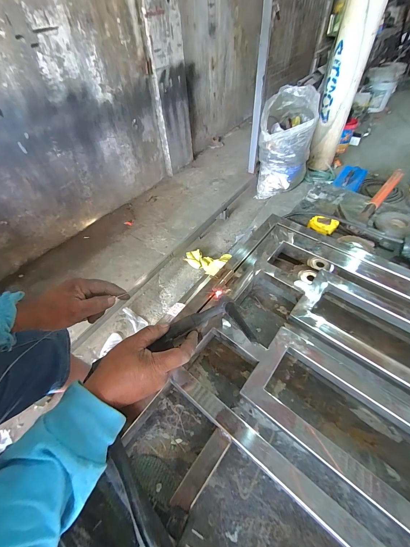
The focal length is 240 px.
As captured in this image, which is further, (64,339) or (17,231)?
(17,231)

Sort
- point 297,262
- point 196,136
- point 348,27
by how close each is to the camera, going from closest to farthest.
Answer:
point 297,262
point 348,27
point 196,136

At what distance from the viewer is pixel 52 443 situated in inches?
9.75

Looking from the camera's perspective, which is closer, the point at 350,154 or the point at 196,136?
the point at 350,154

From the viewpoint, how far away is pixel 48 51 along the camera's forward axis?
112.7cm

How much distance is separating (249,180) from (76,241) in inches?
52.54

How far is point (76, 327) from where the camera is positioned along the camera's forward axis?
129.8 cm

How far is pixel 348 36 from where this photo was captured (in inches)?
50.98

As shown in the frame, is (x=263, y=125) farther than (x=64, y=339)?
Yes

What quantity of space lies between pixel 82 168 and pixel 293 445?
68.59 inches

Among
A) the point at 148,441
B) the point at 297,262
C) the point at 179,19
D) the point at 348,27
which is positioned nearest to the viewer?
the point at 148,441

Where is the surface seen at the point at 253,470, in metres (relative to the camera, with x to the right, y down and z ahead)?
(0.067, 0.272, 0.332)

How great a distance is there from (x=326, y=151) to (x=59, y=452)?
2115 mm

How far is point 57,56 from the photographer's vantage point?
1.16m

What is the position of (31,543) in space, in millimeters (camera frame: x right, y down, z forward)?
(-160, 249, 224)

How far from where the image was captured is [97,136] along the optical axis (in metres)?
1.51

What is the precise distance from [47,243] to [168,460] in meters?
1.65

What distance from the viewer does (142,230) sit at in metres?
1.69

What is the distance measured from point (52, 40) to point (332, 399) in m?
1.76

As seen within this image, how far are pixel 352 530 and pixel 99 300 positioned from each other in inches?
16.35

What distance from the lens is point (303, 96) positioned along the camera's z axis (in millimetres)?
1411

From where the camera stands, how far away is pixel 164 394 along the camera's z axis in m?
0.39

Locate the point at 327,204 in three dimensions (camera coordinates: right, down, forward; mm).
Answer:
(330, -185, 632)
